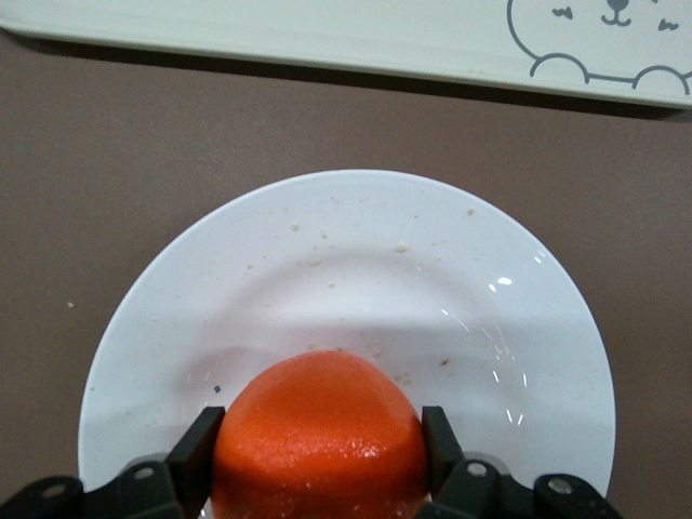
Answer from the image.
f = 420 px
- camera range to the point at (363, 371): 0.149 m.
- camera range to the orange at (317, 436): 0.125 m.
- measured depth of the point at (509, 491): 0.104 m.
- depth at the point at (107, 382): 0.168 m.
- the point at (93, 274) depth from viewpoint: 0.193 m.
- depth of the point at (503, 50): 0.203 m.
- direct distance the point at (93, 274)–the orange at (317, 436): 0.137 m.
